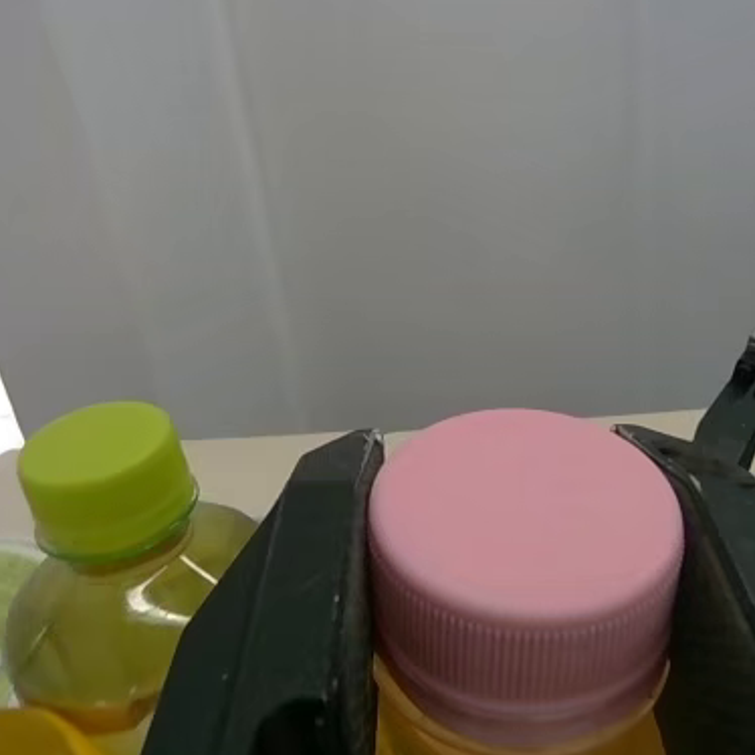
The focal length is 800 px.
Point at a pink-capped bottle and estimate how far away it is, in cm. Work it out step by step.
Location: (529, 531)
Edge pixels: (378, 636), (667, 634)
Apparent size = sqrt((667 - 378)**2 + (636 - 634)**2) = 289 px
Actual size ~ 2.7 cm
Distance from the camera = focal length * actual size / apparent size = 800 * 2.7 / 289 = 7.5 cm
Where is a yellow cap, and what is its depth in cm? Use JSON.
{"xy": [108, 481], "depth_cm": 13.5}
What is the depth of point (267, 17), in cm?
78.1
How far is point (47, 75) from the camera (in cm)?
78.2
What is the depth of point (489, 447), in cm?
8.6
